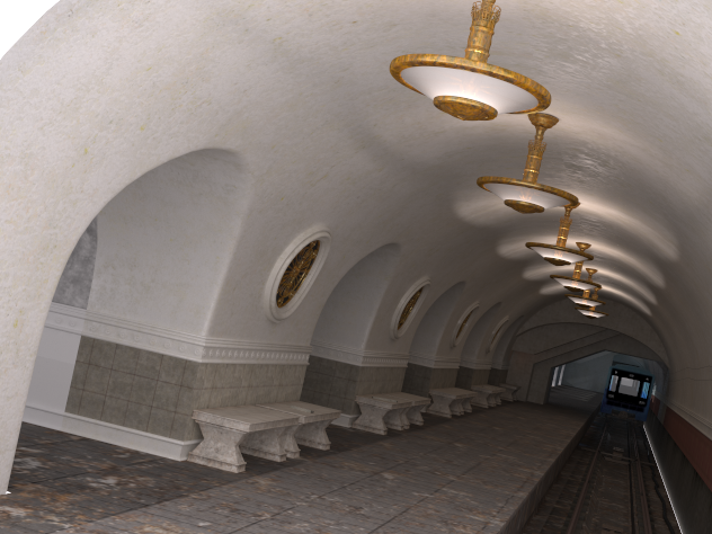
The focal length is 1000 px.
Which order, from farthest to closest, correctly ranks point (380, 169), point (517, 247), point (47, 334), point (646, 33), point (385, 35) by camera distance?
point (517, 247)
point (380, 169)
point (47, 334)
point (385, 35)
point (646, 33)

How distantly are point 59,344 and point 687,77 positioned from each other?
6664 millimetres

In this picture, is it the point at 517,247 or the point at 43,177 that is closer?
the point at 43,177

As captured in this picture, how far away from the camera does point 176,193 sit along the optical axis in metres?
9.57

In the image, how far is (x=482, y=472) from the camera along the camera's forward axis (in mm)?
13430

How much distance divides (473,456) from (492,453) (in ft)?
3.63

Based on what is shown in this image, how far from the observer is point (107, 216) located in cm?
1006

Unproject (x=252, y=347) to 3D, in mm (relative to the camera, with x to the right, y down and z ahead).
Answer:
(-1122, 885, 11033)

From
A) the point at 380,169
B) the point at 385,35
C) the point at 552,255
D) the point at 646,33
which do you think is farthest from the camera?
the point at 552,255

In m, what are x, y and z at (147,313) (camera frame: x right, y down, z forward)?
(-2.05, 0.47, 10.03)

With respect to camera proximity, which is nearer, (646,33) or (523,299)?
(646,33)

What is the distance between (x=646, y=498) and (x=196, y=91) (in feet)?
54.3

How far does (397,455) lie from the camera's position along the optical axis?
527 inches

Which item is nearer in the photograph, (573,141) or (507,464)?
(573,141)

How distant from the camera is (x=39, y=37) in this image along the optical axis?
5714 millimetres

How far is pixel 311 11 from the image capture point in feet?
22.6

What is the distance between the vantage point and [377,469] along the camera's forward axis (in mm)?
11816

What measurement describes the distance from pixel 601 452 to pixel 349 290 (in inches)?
733

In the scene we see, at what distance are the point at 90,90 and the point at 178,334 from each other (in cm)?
391

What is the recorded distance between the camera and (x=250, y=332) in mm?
10941

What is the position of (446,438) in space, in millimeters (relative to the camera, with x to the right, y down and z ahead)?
(1541, 2929, 16850)

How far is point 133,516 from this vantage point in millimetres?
7216

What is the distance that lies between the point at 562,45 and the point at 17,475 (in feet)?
17.2
